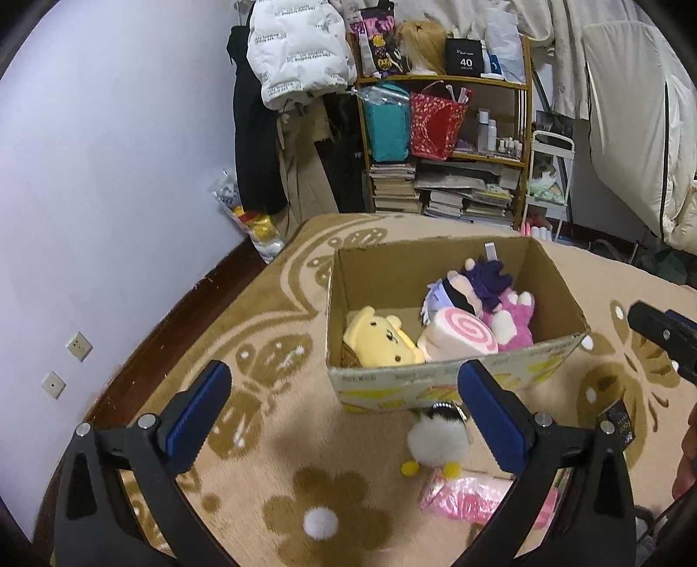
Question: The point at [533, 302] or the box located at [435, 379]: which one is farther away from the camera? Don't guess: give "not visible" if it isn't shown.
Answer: My answer is the point at [533, 302].

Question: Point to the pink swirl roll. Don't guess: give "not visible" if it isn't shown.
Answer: [462, 336]

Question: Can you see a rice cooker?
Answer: No

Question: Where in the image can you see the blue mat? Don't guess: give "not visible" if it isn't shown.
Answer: not visible

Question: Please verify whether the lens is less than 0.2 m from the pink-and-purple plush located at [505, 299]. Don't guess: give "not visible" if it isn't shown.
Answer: No

